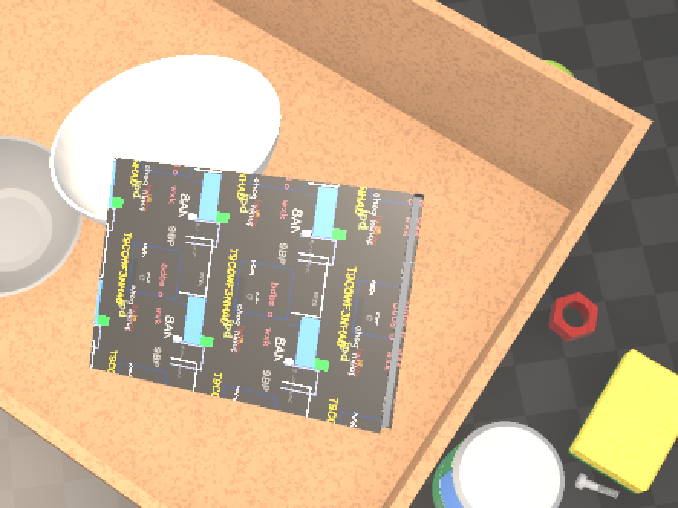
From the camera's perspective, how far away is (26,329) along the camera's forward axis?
883 mm

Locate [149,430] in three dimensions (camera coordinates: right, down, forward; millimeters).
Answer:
(-147, 138, 864)

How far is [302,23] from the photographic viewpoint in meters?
0.924

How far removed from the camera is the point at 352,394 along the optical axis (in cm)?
71.4

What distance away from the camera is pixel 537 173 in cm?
91.7

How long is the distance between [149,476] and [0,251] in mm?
222

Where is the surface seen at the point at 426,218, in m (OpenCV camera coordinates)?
(0.070, -0.029, 0.930)

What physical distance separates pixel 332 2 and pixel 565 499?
1.366ft

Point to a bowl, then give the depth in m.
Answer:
(166, 126), 0.929 m

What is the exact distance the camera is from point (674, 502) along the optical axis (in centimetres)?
87.4

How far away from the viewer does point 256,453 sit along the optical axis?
34.01 inches

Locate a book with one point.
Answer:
(257, 288)

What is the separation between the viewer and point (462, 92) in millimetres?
872

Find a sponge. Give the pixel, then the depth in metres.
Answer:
(634, 421), 0.866 metres

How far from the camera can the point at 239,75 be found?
90.5 centimetres
